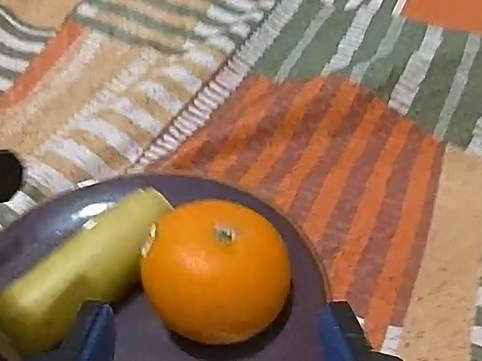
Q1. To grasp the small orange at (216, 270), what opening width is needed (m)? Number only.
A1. 0.064

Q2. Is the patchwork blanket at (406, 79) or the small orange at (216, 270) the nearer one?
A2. small orange

